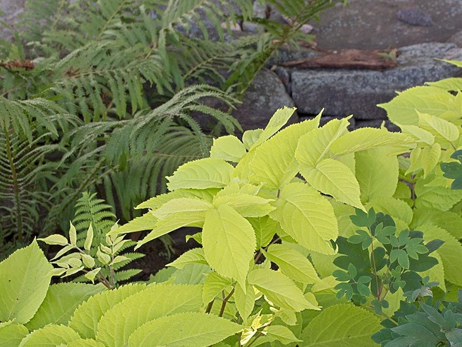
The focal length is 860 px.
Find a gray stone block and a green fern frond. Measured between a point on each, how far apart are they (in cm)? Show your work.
Gray stone block: at (263, 101), depth ≈ 275.6 cm
Green fern frond: at (92, 217), depth ≈ 167.2 cm
Offset across the image ≈ 59.5 cm
Depth offset = 275.6 − 167.2 = 108.4 cm
Distance = √(offset across the image² + depth offset²) = √(59.5² + 108.4²) = 123.7 cm
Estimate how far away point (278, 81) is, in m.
2.854
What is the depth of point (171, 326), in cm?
111.6
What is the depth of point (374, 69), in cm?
294.5
